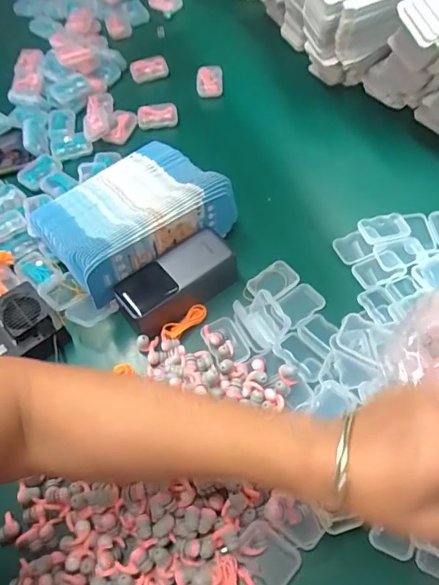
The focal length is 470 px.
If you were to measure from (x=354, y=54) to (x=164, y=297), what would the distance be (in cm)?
43.1

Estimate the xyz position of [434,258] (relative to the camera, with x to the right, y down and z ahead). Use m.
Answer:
(0.238, -0.037, 0.528)

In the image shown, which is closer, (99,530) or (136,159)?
(99,530)

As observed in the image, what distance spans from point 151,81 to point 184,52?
0.224 feet

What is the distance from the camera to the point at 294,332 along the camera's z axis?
0.49 metres

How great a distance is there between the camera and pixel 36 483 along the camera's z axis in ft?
1.40

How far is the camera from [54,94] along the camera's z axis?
74.0 cm

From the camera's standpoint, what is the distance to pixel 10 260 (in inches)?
22.09

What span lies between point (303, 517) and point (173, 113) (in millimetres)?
553

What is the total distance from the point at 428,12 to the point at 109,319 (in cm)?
50.8

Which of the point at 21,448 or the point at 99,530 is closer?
the point at 21,448

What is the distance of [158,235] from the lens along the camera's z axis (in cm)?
49.7

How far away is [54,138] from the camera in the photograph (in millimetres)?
711

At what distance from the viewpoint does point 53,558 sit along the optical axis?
1.256 feet

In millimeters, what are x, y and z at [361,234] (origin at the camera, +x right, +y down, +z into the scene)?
(165, -67, 558)

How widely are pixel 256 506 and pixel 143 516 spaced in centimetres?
9.5

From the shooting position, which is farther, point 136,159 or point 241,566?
point 136,159

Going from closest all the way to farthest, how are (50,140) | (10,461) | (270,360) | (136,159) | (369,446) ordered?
(369,446) < (10,461) < (270,360) < (136,159) < (50,140)

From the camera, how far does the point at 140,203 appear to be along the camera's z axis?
53.0 cm

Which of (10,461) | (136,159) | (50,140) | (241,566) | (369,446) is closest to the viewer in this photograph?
(369,446)

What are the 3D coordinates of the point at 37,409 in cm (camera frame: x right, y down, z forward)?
(-11.2, 7.2, 28.7)

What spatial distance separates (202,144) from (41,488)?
0.55 meters

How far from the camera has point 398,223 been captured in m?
0.57
